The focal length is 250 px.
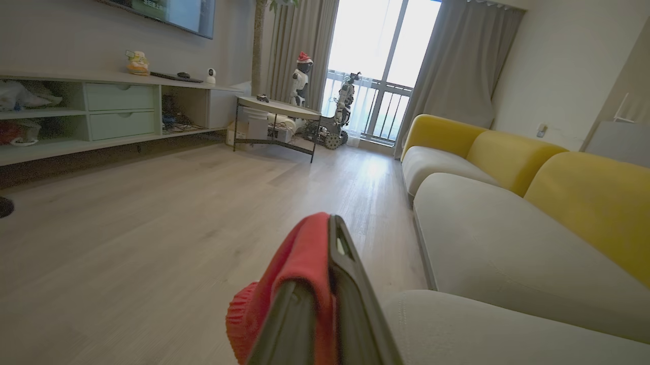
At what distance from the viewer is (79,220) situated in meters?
0.99

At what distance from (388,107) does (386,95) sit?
0.573 feet

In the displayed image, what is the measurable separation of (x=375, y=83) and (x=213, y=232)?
3.42m

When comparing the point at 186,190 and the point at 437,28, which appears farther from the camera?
the point at 437,28

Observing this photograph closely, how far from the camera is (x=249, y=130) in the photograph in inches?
91.19

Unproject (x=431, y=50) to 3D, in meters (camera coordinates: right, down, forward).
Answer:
(1.435, -1.757, 3.314)

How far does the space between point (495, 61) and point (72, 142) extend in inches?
161.75

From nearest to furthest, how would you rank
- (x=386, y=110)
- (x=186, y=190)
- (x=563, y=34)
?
1. (x=186, y=190)
2. (x=563, y=34)
3. (x=386, y=110)

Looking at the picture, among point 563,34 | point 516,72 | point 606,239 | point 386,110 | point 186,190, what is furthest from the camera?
point 386,110

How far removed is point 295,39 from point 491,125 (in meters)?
2.74

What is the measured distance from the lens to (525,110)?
2.36 meters

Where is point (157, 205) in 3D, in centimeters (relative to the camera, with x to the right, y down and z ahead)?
(-79.8, 11.3, 120.0)

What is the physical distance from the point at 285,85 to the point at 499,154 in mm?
2731

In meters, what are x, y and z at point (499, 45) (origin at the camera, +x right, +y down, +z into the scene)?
(2.205, -1.716, 3.076)

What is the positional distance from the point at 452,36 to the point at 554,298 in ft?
11.78

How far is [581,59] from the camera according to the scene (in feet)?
5.84

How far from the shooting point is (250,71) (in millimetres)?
3119

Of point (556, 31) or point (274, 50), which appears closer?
point (556, 31)

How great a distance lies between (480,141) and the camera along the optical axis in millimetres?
2401

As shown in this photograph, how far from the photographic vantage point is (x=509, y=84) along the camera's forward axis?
112.70 inches

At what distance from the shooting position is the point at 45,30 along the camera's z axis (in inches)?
51.75

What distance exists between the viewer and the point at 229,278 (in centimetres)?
86.9

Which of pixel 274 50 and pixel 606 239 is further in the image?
pixel 274 50
